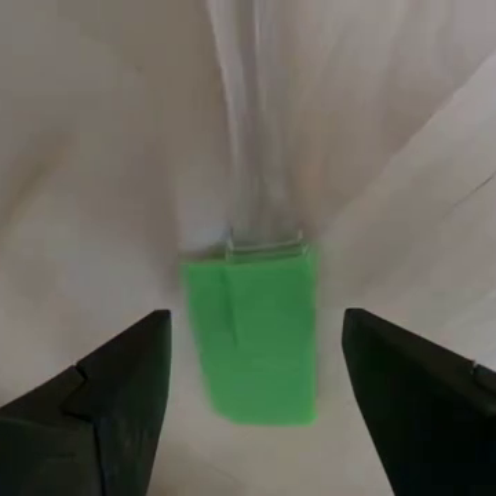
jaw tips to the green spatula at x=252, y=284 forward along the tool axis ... 0.021 m
